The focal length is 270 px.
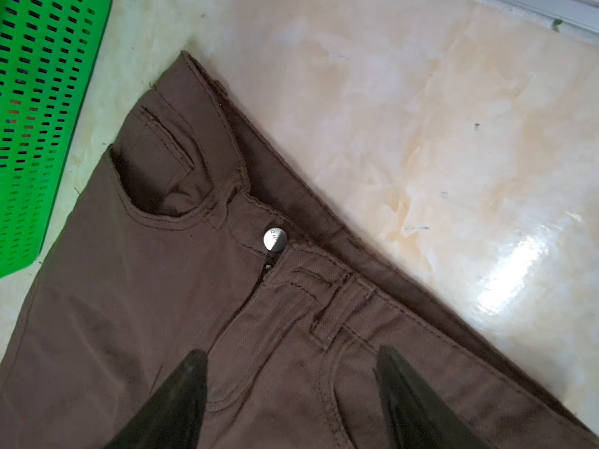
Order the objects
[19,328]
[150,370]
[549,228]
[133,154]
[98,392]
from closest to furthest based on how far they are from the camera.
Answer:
[549,228]
[133,154]
[150,370]
[98,392]
[19,328]

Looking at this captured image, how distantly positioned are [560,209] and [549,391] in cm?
9.8

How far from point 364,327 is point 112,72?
0.946 ft

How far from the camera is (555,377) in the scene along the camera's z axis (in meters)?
0.16

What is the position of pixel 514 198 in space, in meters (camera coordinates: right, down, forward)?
(0.120, -0.014, 0.154)

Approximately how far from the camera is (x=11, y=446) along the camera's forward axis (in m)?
0.34

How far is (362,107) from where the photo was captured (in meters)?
0.17

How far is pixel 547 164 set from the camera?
148 mm

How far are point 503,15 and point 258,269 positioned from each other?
198 mm

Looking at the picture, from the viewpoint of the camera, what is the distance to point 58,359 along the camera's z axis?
0.29 meters

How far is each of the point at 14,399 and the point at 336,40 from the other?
0.52m

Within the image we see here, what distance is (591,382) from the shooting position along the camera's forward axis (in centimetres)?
15.3

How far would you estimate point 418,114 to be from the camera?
0.16 meters

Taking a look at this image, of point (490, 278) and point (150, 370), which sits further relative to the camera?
point (150, 370)

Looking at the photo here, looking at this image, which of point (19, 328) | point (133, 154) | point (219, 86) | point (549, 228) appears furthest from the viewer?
point (19, 328)

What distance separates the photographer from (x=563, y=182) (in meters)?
0.15

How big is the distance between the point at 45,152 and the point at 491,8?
345 millimetres

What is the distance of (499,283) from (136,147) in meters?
0.28

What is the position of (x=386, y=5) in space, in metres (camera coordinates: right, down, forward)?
(0.052, -0.123, 0.160)

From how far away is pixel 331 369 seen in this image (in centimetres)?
18.4

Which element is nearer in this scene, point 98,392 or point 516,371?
point 516,371

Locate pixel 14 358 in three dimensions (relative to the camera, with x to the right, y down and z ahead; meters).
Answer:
(-0.351, 0.153, 0.314)
